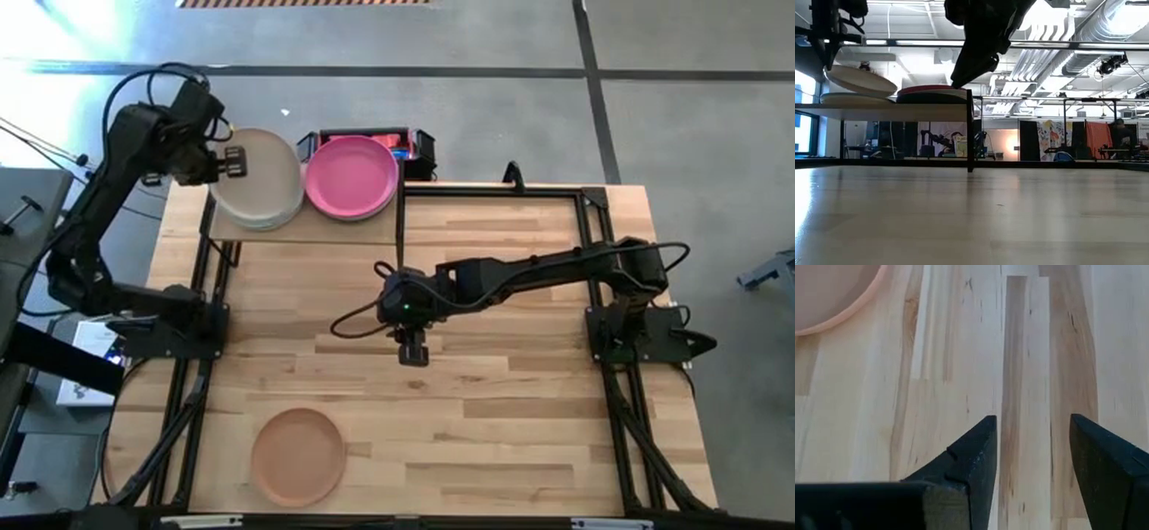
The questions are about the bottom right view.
Input: Please report the up or down distance, in the wrist camera image, between the gripper's pointing line and the peach plate at (804, 275). Reply in plain English.
Output: Relative to where the jaws point in the wrist view, the peach plate at (804, 275) is 5.9 cm up.
Input: Is it a move to the right to line the TCP up with the peach plate at (804, 275)? Reply YES or NO.
Output: NO
Input: What depth does the camera see the peach plate at (804, 275) at? Reply in plain English.
Output: The distance from the camera to the peach plate at (804, 275) is 28.4 cm.
